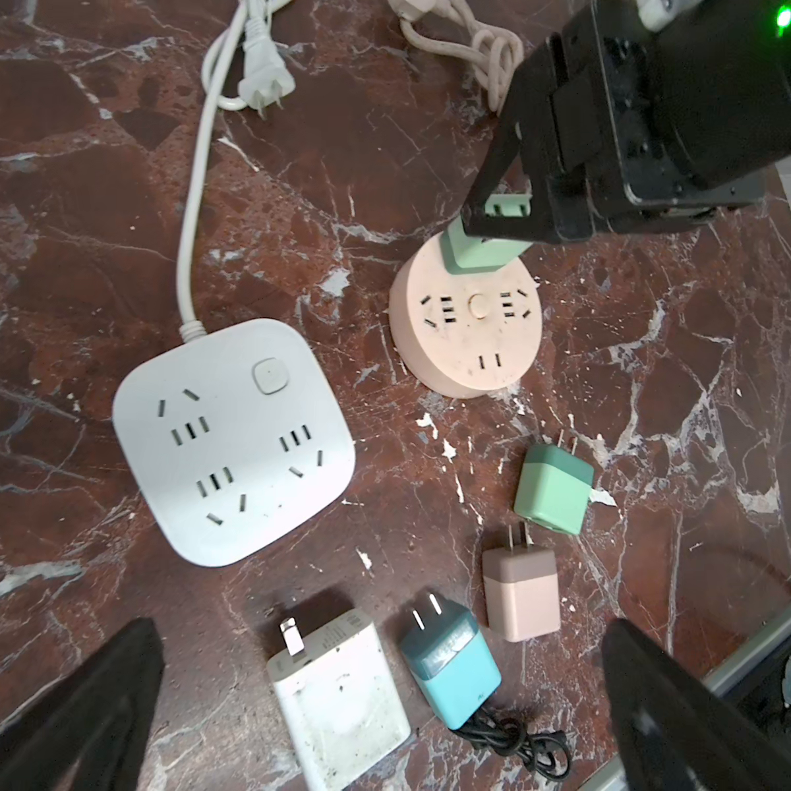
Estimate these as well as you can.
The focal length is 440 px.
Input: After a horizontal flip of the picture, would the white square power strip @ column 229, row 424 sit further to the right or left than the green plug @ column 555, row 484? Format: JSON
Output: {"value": "right"}
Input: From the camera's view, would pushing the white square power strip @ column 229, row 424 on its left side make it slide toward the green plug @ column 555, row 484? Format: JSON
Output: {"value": "yes"}
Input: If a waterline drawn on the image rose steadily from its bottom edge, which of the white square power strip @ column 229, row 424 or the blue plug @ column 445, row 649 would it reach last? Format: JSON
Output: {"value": "the white square power strip"}
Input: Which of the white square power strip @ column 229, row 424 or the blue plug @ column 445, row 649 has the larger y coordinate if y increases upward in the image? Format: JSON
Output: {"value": "the white square power strip"}
